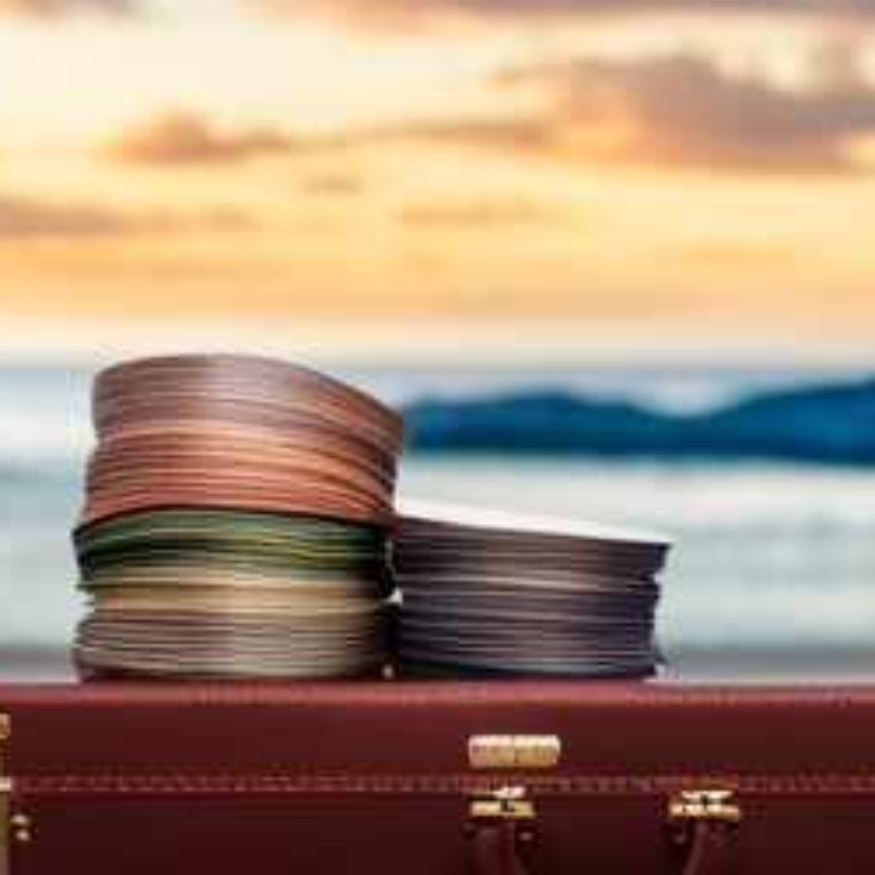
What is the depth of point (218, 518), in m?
2.273
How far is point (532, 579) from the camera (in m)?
2.289
